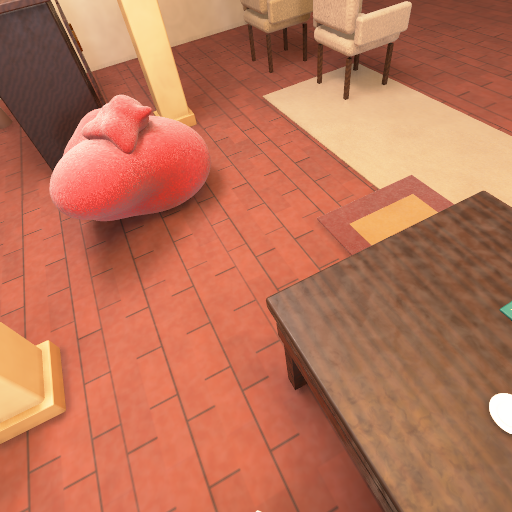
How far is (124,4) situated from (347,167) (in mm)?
2162

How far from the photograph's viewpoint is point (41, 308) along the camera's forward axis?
218.9cm

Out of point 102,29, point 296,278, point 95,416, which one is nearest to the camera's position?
point 95,416

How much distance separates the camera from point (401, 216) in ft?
7.488

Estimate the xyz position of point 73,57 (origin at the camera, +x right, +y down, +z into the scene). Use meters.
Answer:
(-1.393, -1.515, 2.558)

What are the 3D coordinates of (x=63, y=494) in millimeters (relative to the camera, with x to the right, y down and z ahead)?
(-862, 1068, 1500)

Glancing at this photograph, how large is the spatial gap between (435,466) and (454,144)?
2664 mm

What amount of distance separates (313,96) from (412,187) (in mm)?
1677

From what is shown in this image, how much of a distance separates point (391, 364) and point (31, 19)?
306.0 centimetres

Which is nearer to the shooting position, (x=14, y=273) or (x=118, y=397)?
(x=118, y=397)

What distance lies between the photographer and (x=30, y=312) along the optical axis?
217.9 cm

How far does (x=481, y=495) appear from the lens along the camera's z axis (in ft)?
2.442

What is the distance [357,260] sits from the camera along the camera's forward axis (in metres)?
1.196

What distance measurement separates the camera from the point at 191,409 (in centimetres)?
166.6

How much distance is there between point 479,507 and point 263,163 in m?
2.596

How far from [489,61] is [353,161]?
7.546ft

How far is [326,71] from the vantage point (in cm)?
390.9

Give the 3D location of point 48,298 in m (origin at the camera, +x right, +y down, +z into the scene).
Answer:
(-1.385, 0.284, 2.236)

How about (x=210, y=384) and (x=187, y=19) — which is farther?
(x=187, y=19)

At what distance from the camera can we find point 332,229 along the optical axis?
228.8 cm

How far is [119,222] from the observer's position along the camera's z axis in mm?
2642

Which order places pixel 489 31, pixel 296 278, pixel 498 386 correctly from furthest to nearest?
pixel 489 31, pixel 296 278, pixel 498 386

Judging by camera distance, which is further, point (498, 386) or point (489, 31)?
point (489, 31)
